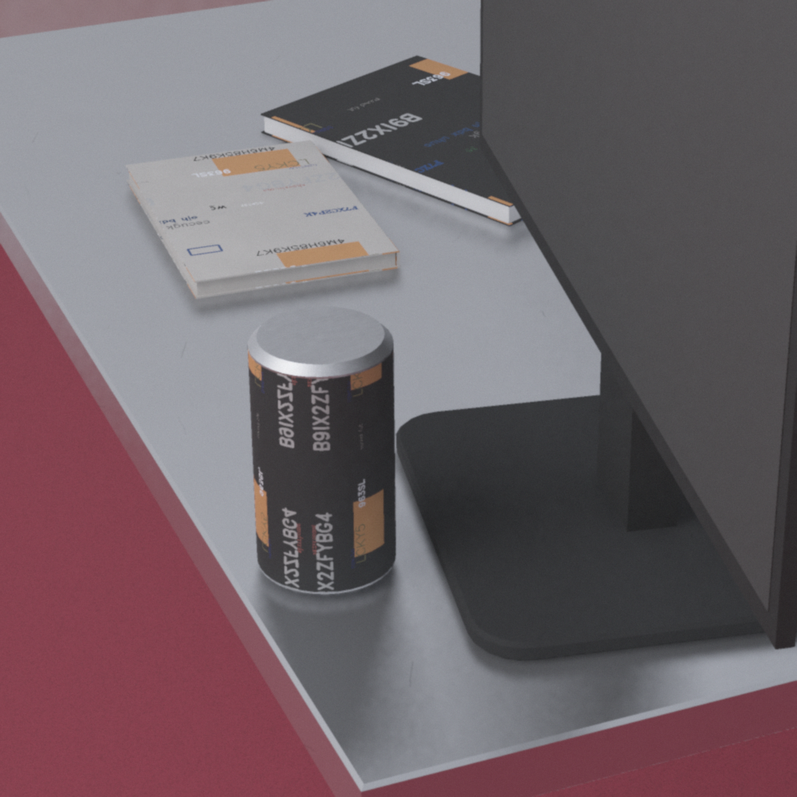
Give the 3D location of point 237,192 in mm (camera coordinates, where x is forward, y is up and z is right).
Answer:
(1484, 129, -101)

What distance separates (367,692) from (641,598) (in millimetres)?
137

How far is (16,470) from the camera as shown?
2911mm

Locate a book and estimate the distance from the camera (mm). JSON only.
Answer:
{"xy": [259, 219], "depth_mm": 1447}

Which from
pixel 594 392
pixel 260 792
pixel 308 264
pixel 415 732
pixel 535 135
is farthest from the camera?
pixel 260 792

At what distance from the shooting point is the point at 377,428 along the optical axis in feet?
3.495

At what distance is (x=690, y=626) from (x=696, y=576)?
1.58 inches

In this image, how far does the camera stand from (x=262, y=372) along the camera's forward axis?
3.450 feet

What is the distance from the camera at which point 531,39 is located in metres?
1.177

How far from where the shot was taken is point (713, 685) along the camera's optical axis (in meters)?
1.035

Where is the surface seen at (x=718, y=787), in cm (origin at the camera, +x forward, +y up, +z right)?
(234.9, -38.6, 31.8)

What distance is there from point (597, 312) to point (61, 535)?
175.6 cm

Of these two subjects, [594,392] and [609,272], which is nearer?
[609,272]

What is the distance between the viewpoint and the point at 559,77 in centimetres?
112.9

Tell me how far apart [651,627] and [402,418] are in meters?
0.240

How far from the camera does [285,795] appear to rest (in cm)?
234.4

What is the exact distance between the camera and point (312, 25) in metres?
1.789
